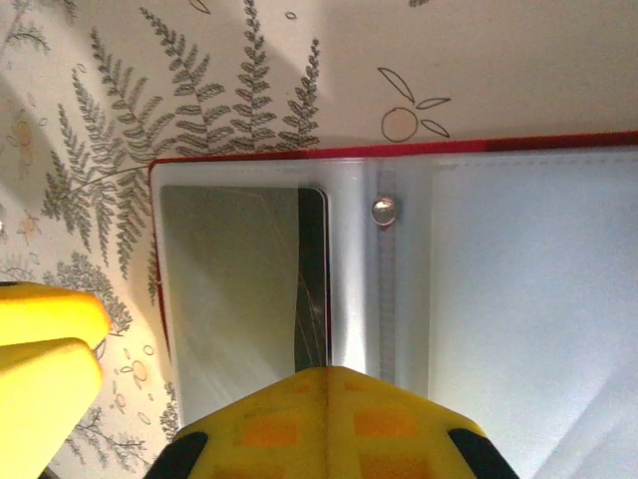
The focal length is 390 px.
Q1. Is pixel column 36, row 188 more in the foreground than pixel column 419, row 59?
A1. No

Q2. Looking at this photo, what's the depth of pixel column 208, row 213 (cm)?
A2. About 11.6 cm

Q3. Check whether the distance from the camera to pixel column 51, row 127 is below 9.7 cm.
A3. No

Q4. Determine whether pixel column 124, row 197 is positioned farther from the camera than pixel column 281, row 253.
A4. Yes

